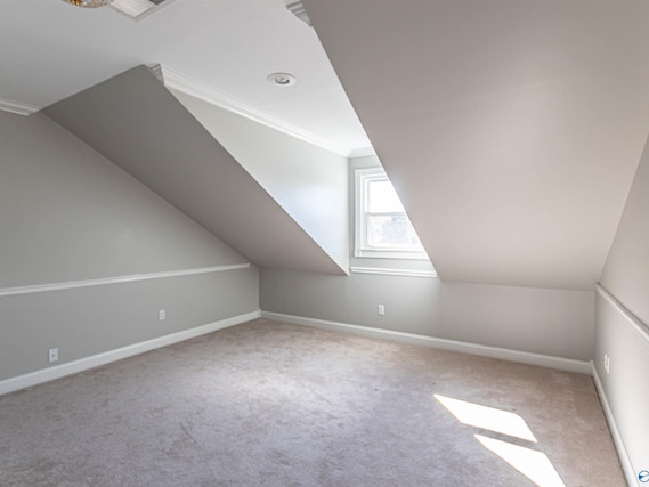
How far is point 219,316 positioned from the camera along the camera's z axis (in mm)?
4903

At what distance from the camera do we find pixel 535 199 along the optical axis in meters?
2.47

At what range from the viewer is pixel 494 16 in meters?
1.44

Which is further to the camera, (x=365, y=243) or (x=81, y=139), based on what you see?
(x=365, y=243)

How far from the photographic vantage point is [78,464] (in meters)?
2.08

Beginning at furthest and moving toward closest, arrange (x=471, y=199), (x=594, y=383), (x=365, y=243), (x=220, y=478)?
(x=365, y=243)
(x=594, y=383)
(x=471, y=199)
(x=220, y=478)

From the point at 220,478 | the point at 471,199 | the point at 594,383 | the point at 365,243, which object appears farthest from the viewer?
the point at 365,243

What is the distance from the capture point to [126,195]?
12.5 ft

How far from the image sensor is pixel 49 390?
3.01 m

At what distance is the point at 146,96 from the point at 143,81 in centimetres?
15

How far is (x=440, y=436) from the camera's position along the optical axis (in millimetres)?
2405

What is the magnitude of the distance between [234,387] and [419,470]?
1.67m

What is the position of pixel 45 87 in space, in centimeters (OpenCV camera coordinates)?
(-201, -113, 265)

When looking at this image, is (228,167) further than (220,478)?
Yes

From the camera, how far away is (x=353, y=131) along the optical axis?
147 inches

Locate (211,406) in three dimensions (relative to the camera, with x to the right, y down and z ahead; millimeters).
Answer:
(-850, 1226, 2789)

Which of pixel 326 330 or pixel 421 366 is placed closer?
pixel 421 366

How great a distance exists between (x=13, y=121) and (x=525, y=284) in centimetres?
474

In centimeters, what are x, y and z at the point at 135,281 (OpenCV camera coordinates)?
(-201, 40, 392)

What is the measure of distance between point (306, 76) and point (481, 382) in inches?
112

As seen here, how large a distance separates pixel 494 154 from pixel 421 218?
0.91m

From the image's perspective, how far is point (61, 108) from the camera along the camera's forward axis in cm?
303

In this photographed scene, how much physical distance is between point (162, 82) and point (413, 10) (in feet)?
5.53
